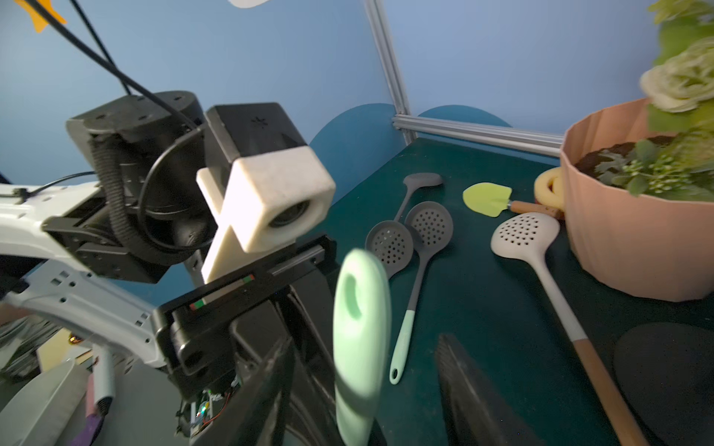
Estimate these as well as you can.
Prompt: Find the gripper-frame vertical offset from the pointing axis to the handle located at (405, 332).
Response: down by 26.6 cm

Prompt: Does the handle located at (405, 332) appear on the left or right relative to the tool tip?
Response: right

